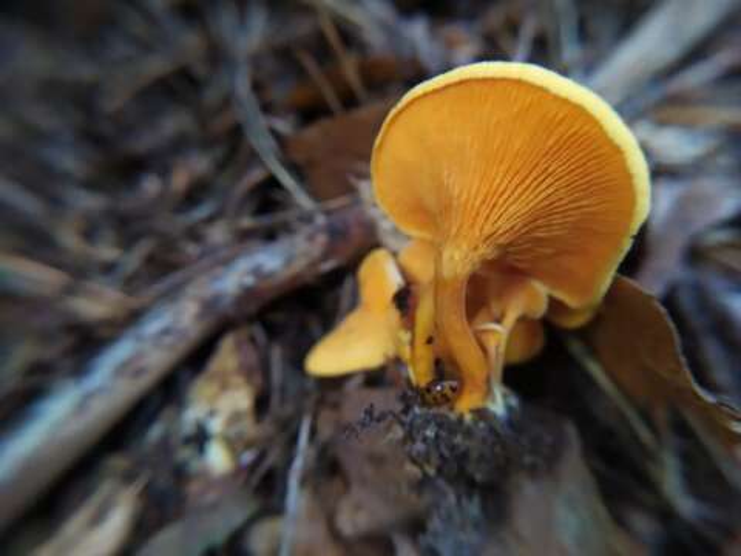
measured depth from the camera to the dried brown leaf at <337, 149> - 6 inches
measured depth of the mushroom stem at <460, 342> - 4 inches
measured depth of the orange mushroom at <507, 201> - 4 inches
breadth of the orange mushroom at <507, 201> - 2 inches
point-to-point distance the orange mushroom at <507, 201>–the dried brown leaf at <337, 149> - 2 inches
